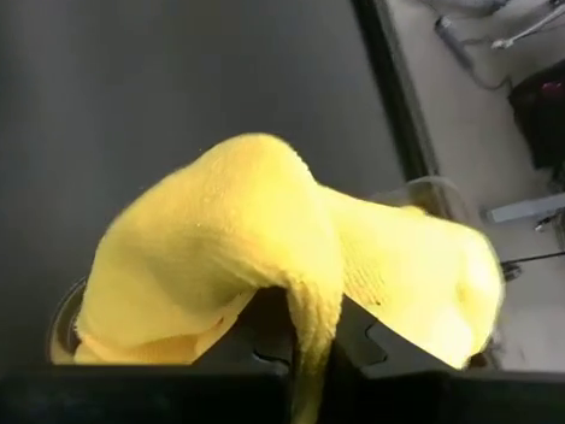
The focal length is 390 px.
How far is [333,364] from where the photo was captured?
2.77 inches

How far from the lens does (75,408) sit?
0.112 feet

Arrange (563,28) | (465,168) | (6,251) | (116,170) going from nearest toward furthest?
(6,251), (116,170), (465,168), (563,28)

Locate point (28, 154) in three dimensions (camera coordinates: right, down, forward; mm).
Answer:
(-158, -36, 233)

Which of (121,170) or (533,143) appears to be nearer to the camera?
(121,170)

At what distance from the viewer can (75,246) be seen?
0.235 meters

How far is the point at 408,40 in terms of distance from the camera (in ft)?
5.916

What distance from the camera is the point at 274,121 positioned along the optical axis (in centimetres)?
33.3

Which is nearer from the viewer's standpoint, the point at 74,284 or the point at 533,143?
the point at 74,284

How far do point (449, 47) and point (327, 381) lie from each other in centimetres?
220.7

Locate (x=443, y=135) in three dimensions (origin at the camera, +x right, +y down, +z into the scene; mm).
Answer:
(715, -340, 1773)

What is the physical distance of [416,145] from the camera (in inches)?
15.78

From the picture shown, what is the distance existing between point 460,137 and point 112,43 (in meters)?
1.832

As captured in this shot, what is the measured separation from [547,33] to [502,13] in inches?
14.91

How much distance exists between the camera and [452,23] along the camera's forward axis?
6.512ft

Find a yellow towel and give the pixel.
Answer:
(234, 242)

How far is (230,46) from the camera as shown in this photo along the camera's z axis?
328 mm

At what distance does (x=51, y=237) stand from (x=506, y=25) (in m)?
2.651
